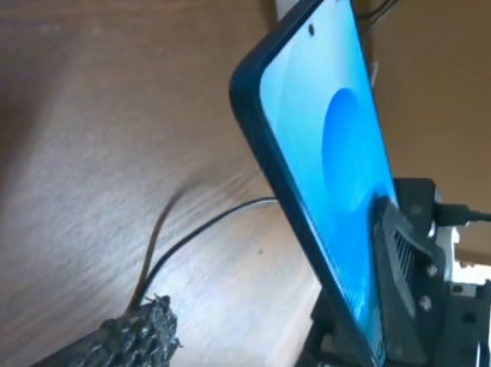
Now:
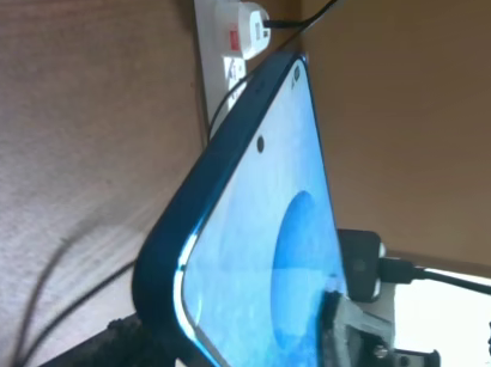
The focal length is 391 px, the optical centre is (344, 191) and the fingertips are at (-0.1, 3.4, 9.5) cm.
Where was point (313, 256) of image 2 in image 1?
[361, 155]
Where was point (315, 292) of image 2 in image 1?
[366, 189]
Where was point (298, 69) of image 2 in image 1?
out of view
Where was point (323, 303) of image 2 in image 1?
[373, 201]
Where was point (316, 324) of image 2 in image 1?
[368, 216]
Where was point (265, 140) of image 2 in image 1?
[315, 29]
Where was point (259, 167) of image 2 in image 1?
[311, 47]
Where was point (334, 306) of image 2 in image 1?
[383, 206]
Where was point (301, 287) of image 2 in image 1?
[350, 171]
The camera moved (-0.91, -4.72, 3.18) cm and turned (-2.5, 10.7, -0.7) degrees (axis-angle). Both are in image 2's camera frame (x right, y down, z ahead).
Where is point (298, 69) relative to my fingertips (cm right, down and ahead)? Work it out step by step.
Match in image 1: out of view, so can't triangulate
Depth ≈ 9.9 cm
Right of the camera = (x - centre x) * depth / focal length = (298 - 344) * 9.9 / 391 = -1.2 cm
Down from the camera = (y - centre y) * depth / focal length = (69 - 191) * 9.9 / 391 = -3.1 cm
Offset = (right, down, depth) - fingertips = (-1.2, -3.1, 9.9) - (-0.1, 3.4, 9.5) = (-1.1, -6.5, 0.4) cm
Between the fingers? no
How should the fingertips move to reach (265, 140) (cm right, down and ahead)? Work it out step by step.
Match in image 1: (315, 29)
Lens distortion: small
Without the rotation = (315, 29) rotated by (2.5, -10.7, 0.7) degrees = (241, 2)
Shift in y = 2 - 140 = -138 px
Pixels from centre = 2 - 191 = -189 px
Depth = (focal length * move down - pixels from centre * move ahead) / shift = (391 * (-4.72) - (-189) * 3.18) / (-138) = (-1845.52 - (-601.02)) / (-138) = -1244.5 / (-138) = 9.0 cm
Right of the camera = (x - centre x) * depth / focal length = (265 - 344) * 9.0 / 391 = -1.8 cm
Down from the camera = (y - centre y) * depth / focal length = (140 - 191) * 9.0 / 391 = -1.2 cm
Offset = (right, down, depth) - fingertips = (-1.8, -1.2, 9.0) - (-0.1, 3.4, 9.5) = (-1.7, -4.6, -0.5) cm
Between the fingers? no
